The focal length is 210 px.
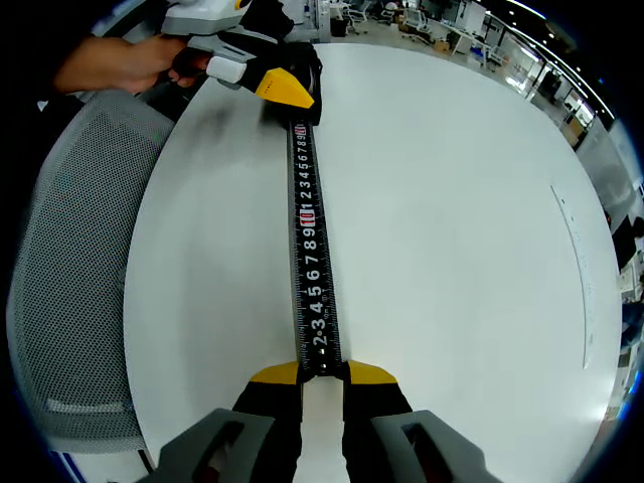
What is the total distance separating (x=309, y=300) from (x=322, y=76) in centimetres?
28.6

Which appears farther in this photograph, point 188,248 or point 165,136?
point 165,136

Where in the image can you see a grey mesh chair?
(70, 262)

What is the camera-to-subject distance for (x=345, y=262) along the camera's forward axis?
0.468ft

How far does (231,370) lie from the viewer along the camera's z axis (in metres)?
0.124

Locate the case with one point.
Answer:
(301, 70)

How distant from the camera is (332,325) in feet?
0.366

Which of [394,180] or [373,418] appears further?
[394,180]

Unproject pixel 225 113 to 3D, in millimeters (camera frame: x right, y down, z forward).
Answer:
(-124, -180, 202)

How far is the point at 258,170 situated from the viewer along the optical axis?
168mm

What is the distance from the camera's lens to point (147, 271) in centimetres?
14.8

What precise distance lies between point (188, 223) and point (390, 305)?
17.6 cm

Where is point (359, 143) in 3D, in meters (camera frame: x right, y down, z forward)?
(0.032, -0.103, 0.172)

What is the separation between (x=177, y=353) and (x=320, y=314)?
12.5cm

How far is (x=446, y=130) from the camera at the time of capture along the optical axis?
179 mm

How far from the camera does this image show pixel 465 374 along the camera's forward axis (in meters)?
0.115

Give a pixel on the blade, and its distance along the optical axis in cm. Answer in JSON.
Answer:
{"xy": [309, 272], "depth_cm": 12.0}

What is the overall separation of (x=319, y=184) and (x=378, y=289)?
81 millimetres

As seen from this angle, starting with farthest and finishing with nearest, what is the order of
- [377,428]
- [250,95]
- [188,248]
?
[250,95] > [188,248] > [377,428]

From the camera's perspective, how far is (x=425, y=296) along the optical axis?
0.438ft
